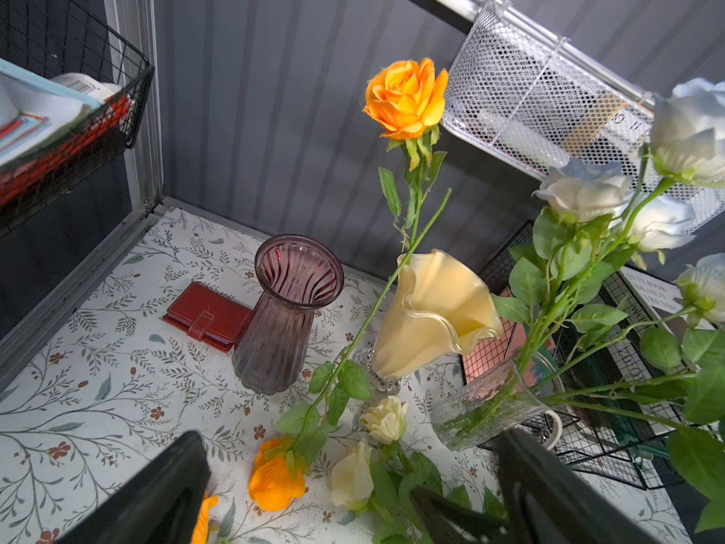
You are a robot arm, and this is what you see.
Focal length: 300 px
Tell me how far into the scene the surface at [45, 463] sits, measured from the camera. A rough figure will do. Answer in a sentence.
From the viewpoint of this photo, the surface at [45, 463] is 30 centimetres away.
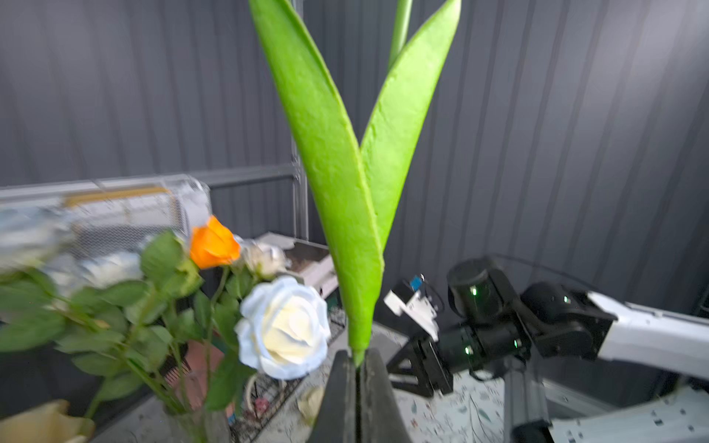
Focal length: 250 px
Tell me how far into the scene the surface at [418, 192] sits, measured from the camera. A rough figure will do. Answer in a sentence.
From the viewpoint of this photo, the surface at [418, 192] is 67 centimetres away.
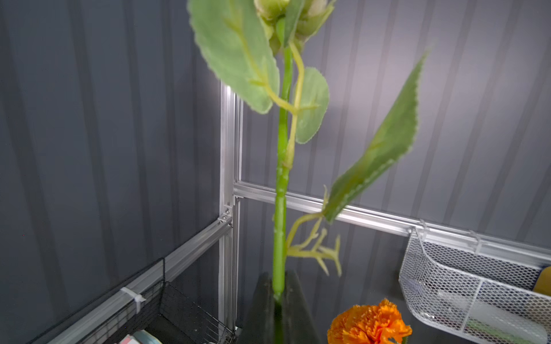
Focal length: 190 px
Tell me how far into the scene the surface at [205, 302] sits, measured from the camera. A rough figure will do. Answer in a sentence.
From the viewpoint of this photo, the surface at [205, 302] is 54 centimetres away.
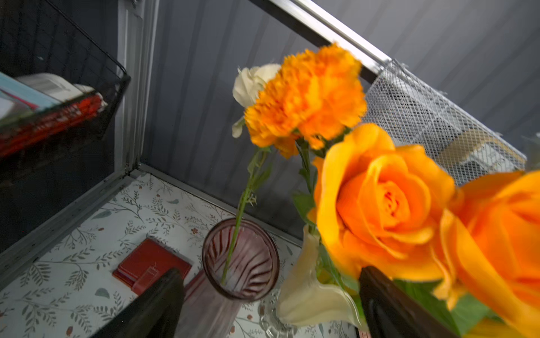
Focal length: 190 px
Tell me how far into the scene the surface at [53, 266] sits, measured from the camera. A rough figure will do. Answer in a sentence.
From the viewpoint of this photo, the surface at [53, 266] is 30 centimetres away.
